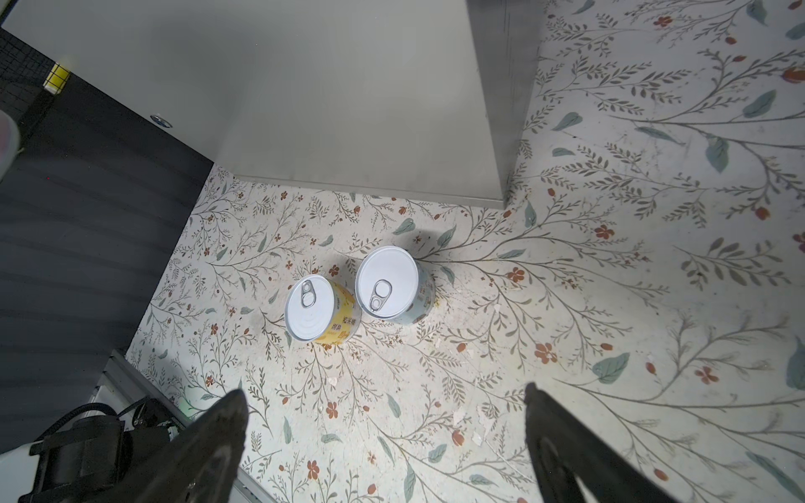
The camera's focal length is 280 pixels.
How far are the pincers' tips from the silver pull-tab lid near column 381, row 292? 0.207 m
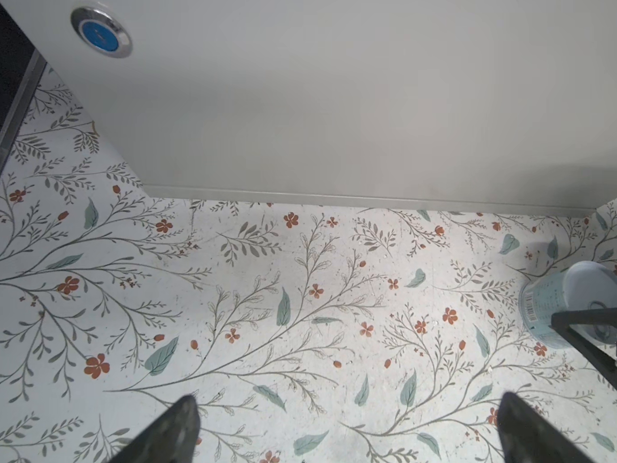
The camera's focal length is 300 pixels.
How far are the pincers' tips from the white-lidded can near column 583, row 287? 0.305 m
